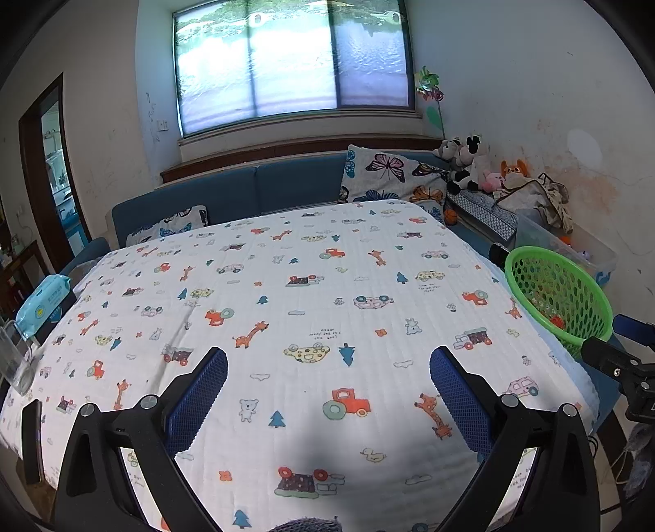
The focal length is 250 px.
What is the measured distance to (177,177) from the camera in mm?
1430

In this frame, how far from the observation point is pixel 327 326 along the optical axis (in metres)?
0.307

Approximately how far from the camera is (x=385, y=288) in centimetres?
35.9

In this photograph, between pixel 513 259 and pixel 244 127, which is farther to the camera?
pixel 244 127

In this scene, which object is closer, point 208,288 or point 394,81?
point 208,288

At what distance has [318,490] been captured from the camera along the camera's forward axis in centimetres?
15.0

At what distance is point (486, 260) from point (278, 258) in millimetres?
388

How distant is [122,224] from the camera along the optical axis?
122.2cm

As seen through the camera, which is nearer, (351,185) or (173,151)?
(351,185)

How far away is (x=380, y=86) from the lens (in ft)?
5.471

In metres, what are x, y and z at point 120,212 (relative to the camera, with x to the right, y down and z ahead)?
(-1.356, -0.436, 1.196)

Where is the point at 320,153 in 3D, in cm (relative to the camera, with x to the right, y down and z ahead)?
(-3.7, -76.3, 140.6)

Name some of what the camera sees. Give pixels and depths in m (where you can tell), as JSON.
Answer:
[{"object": "blue sofa", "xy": [254, 188], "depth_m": 1.288}, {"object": "clear glass", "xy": [14, 360]}, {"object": "dark phone-like slab", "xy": [33, 440]}, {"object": "patterned tablecloth", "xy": [287, 287], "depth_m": 0.382}]

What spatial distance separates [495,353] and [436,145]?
1751 millimetres

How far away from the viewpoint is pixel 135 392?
0.222m

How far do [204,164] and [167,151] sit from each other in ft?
1.456

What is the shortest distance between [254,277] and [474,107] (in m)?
1.604

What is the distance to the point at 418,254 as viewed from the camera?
1.420 ft
